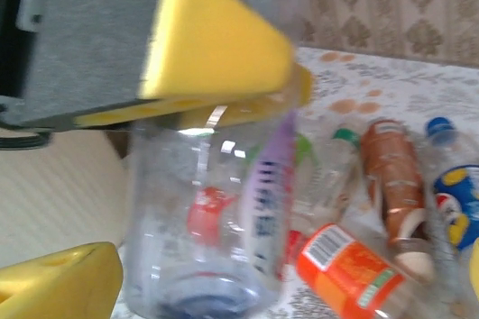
The blue-capped bottle near [465, 195] lies roughly 242mm from the fingertips.
In the pointing direction, the distance still to close between the jaws and the green-capped bottle near [334, 168] is 254mm.
To touch the orange-labelled bottle near [347, 276], the robot must shift its gripper 41mm right, 141mm down and 117mm forward.
The left/right gap between the gripper fingers and the brown-labelled bottle near [392, 186] measures 95mm right.
From the hand's current position, the green-capped bottle near [334, 168] is to the right.
